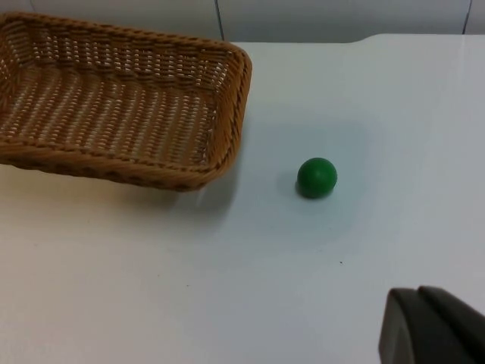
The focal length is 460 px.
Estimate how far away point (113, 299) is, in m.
0.465
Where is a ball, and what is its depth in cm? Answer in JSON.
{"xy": [317, 178], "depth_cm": 49.7}
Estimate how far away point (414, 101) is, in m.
0.622
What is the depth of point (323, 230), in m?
0.492
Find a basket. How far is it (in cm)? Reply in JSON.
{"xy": [114, 106], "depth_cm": 60.0}
